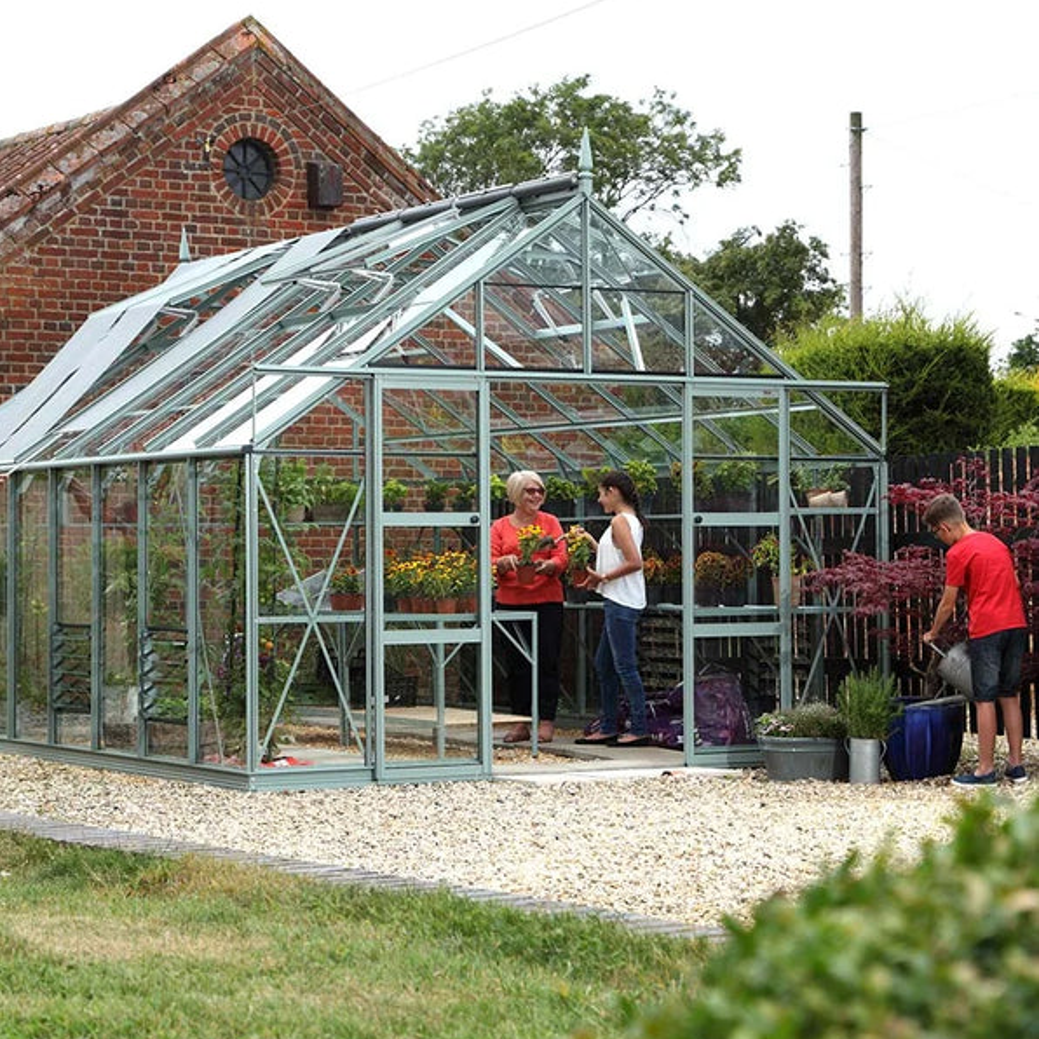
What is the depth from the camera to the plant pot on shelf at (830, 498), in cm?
1351.6
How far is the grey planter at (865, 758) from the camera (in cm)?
1196.9
